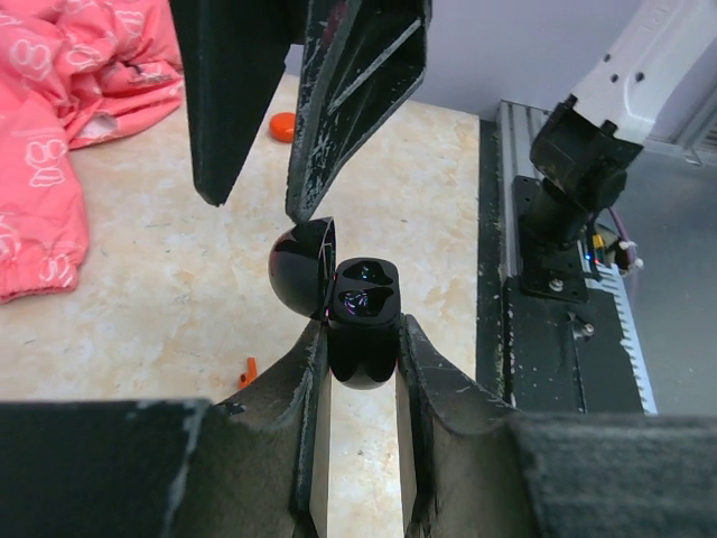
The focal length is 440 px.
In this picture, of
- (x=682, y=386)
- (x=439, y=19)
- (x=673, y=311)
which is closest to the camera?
(x=682, y=386)

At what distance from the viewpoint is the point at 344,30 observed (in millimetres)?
116

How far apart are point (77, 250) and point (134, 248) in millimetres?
48

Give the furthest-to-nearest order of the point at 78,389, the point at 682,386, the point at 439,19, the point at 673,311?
the point at 439,19
the point at 673,311
the point at 682,386
the point at 78,389

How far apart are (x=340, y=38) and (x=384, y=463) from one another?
28.9 centimetres

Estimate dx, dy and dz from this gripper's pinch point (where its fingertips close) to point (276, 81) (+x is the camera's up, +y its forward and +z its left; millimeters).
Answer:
(93, 22, 35)

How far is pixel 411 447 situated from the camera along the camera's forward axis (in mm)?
94

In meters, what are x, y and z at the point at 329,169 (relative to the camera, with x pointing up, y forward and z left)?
(0.033, 0.145, 0.011)

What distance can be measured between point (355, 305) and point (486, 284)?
355 mm

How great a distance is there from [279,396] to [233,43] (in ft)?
0.377

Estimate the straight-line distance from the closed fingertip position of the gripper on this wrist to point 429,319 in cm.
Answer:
26.9

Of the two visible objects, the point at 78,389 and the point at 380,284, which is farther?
the point at 78,389

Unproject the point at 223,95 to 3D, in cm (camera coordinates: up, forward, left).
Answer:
(5.6, 14.1, 4.6)

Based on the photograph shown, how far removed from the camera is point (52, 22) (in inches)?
21.36

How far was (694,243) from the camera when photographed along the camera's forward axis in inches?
21.14

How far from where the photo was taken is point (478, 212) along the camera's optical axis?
0.540 meters

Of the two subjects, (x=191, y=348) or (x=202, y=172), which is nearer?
(x=202, y=172)

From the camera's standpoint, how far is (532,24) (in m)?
0.623

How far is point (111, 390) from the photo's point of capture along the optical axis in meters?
0.328

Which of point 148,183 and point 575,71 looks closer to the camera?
point 148,183

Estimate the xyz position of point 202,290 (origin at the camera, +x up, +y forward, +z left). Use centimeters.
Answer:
(-1.9, 39.8, 14.7)

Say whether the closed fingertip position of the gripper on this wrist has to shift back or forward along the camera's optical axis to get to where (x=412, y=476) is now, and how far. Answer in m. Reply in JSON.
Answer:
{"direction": "back", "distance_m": 0.058}

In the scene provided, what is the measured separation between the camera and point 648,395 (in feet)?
1.246

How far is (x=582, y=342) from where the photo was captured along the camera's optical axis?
408 millimetres

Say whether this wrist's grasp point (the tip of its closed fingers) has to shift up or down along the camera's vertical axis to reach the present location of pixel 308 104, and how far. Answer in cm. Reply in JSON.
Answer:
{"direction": "up", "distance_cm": 6.5}

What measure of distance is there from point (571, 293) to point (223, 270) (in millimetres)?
348

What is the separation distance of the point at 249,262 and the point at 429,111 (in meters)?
0.397
